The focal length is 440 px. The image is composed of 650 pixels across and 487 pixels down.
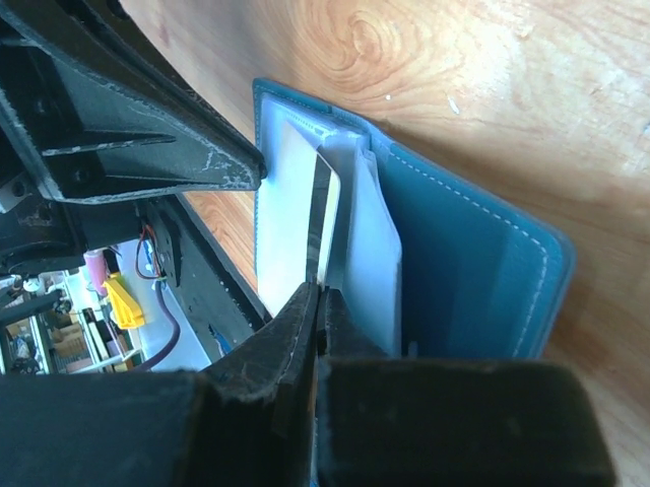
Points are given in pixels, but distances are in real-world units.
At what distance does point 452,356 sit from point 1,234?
382 mm

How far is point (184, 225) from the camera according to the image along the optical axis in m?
0.37

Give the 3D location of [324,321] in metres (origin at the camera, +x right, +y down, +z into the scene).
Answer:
(0.000, 0.019, 0.107)

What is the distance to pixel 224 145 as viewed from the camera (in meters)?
0.17

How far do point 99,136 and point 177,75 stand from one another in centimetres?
3.8

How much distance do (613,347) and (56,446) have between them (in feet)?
0.34

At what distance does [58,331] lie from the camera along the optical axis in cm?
435.2

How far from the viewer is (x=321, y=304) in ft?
0.40

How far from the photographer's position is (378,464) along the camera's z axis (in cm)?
3.0

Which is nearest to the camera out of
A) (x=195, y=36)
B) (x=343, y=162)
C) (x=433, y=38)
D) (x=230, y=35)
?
(x=433, y=38)

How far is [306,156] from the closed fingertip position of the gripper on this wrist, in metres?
0.05

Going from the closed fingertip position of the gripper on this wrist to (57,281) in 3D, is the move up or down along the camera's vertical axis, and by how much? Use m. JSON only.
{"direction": "down", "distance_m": 0.102}

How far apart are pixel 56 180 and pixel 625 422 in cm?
19.9

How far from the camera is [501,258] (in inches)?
4.02

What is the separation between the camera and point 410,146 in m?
0.13

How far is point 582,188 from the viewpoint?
0.09m

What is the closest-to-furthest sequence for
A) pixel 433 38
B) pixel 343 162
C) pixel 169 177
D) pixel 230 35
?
pixel 433 38 → pixel 343 162 → pixel 169 177 → pixel 230 35

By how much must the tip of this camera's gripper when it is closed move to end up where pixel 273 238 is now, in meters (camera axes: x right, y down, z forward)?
(-0.021, -0.019, 0.042)

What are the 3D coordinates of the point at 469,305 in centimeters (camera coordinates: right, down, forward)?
(3.9, 1.7, 11.5)

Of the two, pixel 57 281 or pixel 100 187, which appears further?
pixel 57 281

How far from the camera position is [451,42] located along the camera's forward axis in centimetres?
10.6

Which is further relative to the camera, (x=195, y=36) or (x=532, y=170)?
(x=195, y=36)

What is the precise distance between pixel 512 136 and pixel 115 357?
16.049 feet

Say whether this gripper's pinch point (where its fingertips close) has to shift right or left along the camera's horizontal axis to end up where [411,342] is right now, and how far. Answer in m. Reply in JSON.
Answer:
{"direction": "right", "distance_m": 0.030}

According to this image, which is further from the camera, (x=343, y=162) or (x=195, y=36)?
(x=195, y=36)

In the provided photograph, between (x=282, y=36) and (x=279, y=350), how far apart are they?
0.423 ft

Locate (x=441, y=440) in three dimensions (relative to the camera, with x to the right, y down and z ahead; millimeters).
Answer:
(8, 14, 30)
